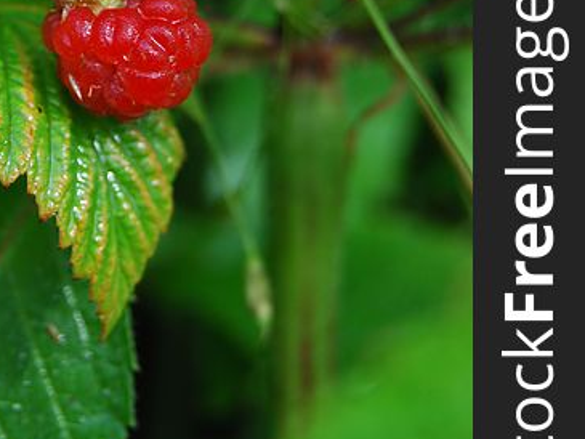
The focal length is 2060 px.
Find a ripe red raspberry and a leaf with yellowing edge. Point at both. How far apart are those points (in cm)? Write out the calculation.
Ripe red raspberry: at (129, 44), depth: about 19.3 cm
Leaf with yellowing edge: at (45, 130), depth: about 19.6 cm
Gap in the image plane: about 1.2 cm
Depth gap = 19.6 - 19.3 = 0.3 cm
Total distance = sqrt(gap in the image plane^2 + depth gap^2) = sqrt(1.2^2 + 0.3^2) = 1.2 cm
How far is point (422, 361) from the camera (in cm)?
17.8
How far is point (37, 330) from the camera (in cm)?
21.6
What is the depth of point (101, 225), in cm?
19.8
